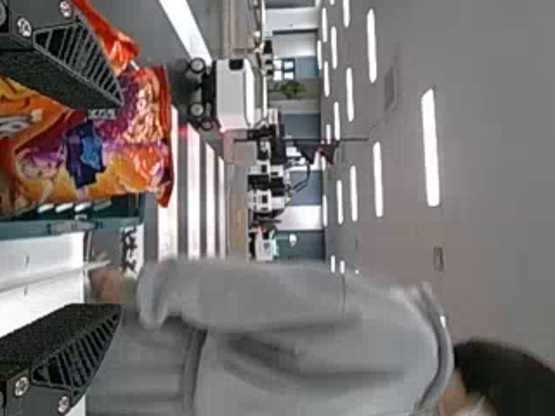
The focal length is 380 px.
### I need to know: is the red-purple bag at pixel (97,156) nearer the camera than the spot at (448,120) is?
1: No 2: Yes
2

### Straight-line distance, the spot at (309,97) to the red-purple bag at pixel (97,156)?
1: 21.17 metres 2: 6.38 metres 3: 11.62 metres
3

### Is distance camera to the spot at (309,97) smaller than 21 metres?
1: No 2: Yes
2

